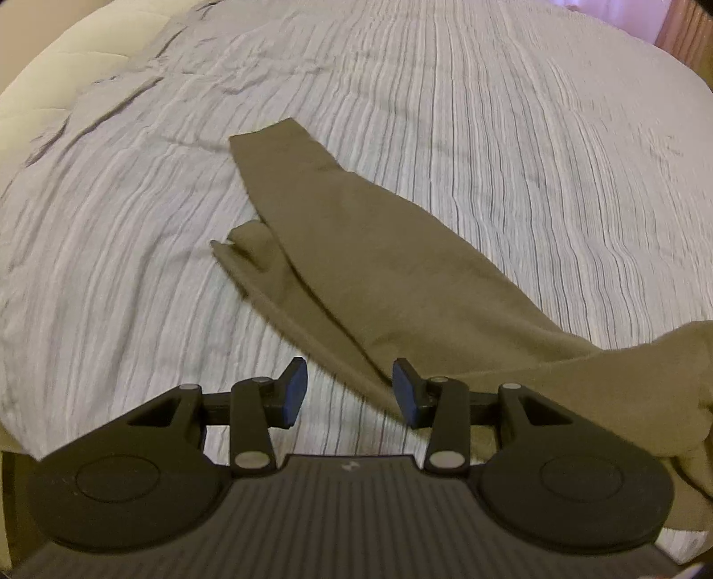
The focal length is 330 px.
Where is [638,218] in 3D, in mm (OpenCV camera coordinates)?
(398, -103, 336)

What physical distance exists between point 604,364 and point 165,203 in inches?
18.63

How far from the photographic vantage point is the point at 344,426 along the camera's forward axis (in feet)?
0.824

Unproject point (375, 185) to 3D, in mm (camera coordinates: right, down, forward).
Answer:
(25, -109, 337)

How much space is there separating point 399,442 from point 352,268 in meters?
0.145

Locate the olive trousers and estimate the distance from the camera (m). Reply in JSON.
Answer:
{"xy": [357, 250], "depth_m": 0.289}

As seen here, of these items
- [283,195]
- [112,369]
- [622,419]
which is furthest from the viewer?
[283,195]

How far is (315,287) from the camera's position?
0.895ft

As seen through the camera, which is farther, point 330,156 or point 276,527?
point 330,156

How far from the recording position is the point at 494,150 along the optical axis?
15.07 inches

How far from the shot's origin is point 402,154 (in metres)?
0.380

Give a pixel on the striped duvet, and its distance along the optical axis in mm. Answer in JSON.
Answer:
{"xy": [490, 112], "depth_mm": 414}

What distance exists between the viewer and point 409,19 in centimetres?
55.3

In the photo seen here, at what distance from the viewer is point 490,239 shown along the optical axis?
12.86 inches

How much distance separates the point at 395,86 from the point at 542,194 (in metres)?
0.266

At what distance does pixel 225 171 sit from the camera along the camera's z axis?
0.371m

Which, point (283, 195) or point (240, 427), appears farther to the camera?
point (283, 195)

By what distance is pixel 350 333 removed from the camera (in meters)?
0.258

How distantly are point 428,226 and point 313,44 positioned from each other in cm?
47.5
